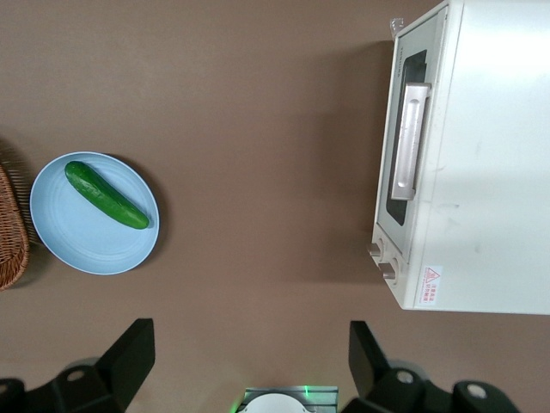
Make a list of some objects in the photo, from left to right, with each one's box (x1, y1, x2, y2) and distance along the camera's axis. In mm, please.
brown wicker basket: [0, 166, 30, 291]; 608 mm
light blue plate: [30, 152, 159, 275]; 602 mm
green cucumber: [64, 161, 150, 230]; 541 mm
white toaster oven: [370, 0, 550, 314]; 384 mm

